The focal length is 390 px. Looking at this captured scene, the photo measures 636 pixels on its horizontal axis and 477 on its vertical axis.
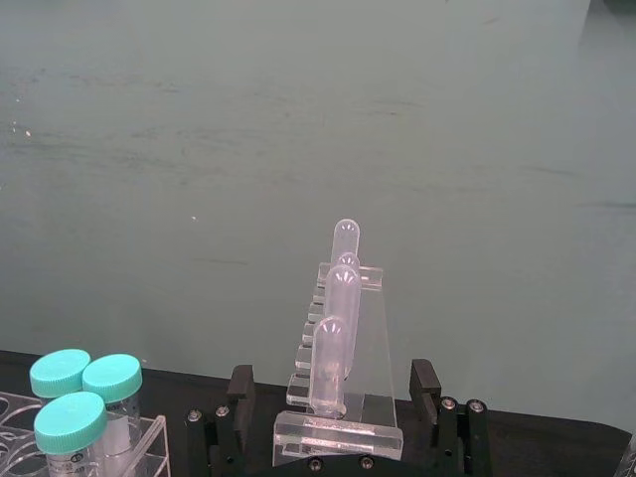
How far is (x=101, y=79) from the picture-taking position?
0.687 metres

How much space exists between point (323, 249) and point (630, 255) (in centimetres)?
56.1

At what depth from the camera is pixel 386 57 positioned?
626 mm

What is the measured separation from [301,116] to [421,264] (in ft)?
1.169

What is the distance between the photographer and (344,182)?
0.709 m

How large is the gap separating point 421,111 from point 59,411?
622mm

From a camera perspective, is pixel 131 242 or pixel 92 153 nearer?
pixel 92 153

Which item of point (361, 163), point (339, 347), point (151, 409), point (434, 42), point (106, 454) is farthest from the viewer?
point (361, 163)

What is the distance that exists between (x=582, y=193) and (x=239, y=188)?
1.995 feet

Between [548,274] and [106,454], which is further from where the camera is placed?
[548,274]

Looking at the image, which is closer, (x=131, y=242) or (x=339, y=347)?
(x=339, y=347)

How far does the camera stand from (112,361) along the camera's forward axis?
25.8 cm

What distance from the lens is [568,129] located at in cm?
63.8

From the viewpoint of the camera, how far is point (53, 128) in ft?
2.387

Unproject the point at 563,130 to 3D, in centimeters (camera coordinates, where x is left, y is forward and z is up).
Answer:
(-40.8, 64.0, 18.0)

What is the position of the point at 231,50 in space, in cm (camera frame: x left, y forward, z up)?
(14.2, 64.7, 31.5)

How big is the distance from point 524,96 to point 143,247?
75.1 centimetres

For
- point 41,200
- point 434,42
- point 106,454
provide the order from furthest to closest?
point 41,200, point 434,42, point 106,454

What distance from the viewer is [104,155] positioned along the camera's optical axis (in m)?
0.736

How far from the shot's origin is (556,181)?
0.669m

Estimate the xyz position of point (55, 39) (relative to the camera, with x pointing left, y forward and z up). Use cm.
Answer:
(45.1, 67.0, 34.7)

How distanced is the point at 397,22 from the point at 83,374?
0.621 metres

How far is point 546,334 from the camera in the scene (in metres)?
0.789
